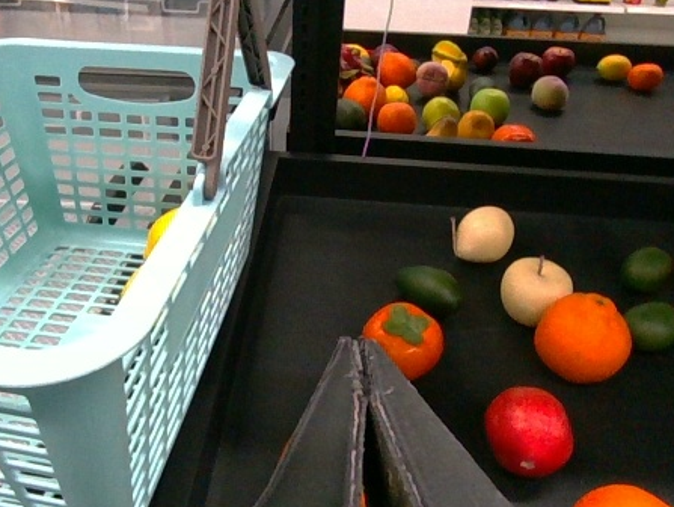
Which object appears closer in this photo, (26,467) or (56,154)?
(26,467)

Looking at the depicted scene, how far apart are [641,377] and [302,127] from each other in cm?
58.9

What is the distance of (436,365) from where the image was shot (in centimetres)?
68.1

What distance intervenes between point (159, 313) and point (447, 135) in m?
0.990

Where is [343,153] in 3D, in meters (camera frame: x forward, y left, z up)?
(1.028, -0.009, 0.172)

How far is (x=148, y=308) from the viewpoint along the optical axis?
211 mm

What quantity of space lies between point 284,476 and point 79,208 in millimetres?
556

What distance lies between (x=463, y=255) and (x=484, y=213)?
0.065 m

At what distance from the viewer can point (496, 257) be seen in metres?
0.847

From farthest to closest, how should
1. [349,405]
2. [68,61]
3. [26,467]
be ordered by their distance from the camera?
[68,61] > [26,467] > [349,405]

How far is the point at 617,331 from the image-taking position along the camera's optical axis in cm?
64.7

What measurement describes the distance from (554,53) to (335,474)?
1713mm

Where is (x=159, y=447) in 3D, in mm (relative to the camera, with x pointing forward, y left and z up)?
(337, 101, -109)

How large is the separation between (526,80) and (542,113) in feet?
0.573

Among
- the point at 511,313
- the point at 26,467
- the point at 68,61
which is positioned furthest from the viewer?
the point at 511,313

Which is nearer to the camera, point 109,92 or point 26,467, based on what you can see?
point 26,467

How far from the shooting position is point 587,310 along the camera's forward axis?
2.151ft

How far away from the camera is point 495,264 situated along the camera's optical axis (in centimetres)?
85.6

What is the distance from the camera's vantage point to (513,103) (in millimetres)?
1446

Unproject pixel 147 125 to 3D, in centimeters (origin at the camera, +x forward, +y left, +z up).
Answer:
(51.8, 16.8, 11.3)

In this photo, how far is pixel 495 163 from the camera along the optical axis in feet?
3.466

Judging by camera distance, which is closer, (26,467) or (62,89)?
(26,467)

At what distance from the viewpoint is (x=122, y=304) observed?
0.211 meters
